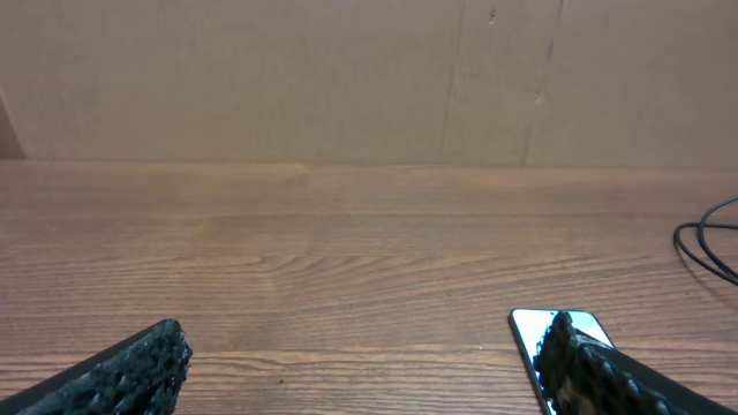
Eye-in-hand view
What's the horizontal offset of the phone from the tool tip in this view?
Right: 5.5 inches
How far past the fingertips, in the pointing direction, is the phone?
7.0 inches
